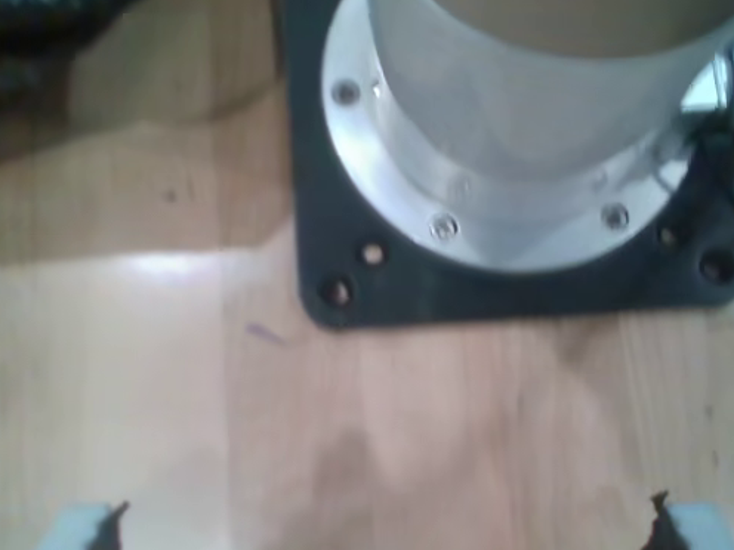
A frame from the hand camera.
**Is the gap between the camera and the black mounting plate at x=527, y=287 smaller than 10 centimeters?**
no

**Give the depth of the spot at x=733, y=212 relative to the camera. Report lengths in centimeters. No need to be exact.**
29 centimeters from the camera.

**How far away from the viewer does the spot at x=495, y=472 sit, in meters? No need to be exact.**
I'd estimate 0.28 meters.

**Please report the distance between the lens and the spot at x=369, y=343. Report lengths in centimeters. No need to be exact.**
It's roughly 29 centimeters from the lens.

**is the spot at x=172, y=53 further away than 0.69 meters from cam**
no

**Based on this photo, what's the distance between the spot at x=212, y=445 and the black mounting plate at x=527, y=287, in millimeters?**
Looks like 112 millimeters.

